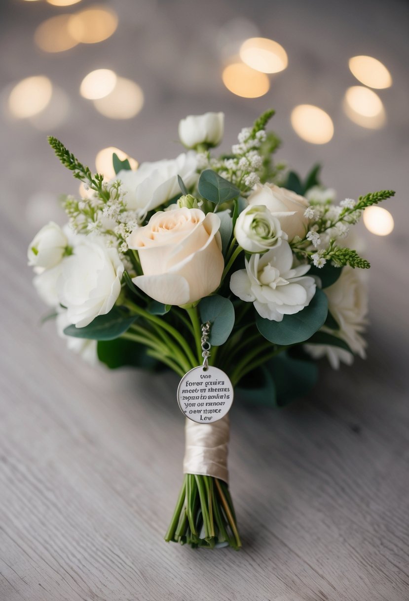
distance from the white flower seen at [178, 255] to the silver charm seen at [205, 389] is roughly 9.1 cm
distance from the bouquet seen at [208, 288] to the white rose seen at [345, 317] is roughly 11.6 cm
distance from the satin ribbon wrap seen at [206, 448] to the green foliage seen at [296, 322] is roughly 10.0 cm
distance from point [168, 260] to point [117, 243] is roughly 5.0 cm
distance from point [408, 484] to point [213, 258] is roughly 23.0 cm
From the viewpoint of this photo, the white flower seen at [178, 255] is 38.7 cm away.
